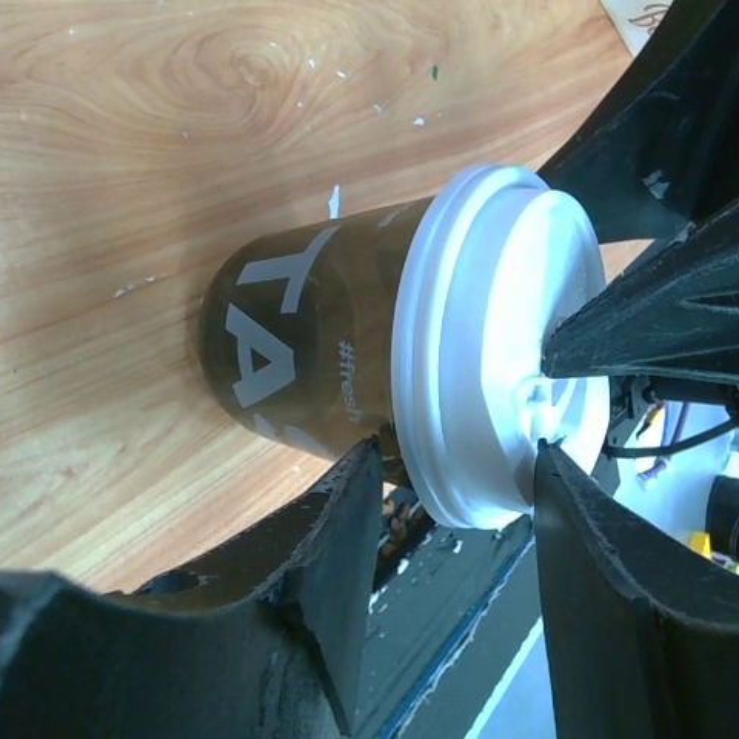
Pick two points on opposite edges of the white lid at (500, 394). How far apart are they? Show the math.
Physical span ≈ 8.2 cm
Edges: (491, 166), (506, 524)
Span in the image = √((506 − 491)² + (524 − 166)²) = 358 px
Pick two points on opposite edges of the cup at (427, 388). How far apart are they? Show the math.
Physical span ≈ 8.3 cm
Edges: (369, 212), (473, 527)
Span in the image = √((473 − 369)² + (527 − 212)²) = 332 px
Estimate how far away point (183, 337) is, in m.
0.20
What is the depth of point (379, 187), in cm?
26.1
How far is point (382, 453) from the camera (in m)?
0.16
